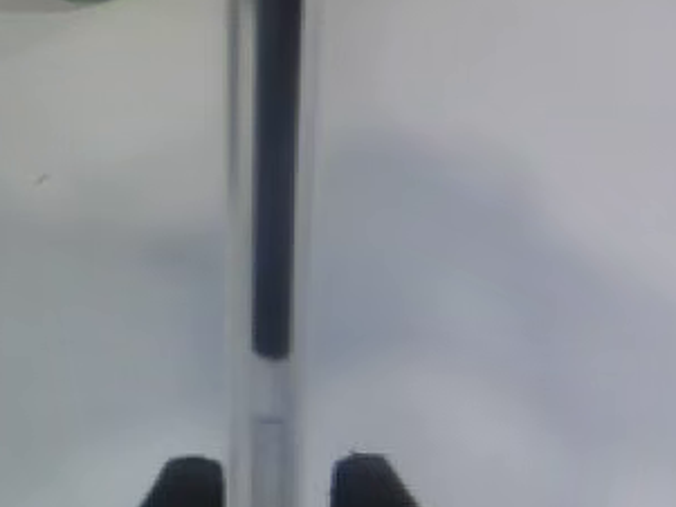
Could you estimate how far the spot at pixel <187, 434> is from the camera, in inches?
About 15 in.
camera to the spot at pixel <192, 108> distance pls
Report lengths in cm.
Its depth is about 44 cm.
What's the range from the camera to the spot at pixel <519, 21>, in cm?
It's 47 cm away.
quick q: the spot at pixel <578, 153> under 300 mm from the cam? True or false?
false
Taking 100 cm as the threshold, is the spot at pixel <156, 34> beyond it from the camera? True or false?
false
